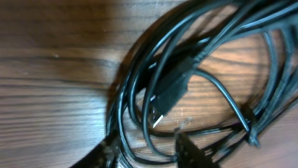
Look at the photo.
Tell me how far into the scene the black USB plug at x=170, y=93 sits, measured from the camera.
about 10.0 cm
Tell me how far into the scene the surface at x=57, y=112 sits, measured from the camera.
about 9.9 cm
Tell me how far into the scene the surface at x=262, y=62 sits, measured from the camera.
about 12.2 cm
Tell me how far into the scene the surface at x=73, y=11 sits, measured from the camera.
about 7.2 cm
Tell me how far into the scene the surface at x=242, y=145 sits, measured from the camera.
about 19.0 cm
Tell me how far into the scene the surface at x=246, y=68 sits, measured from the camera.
about 12.1 cm
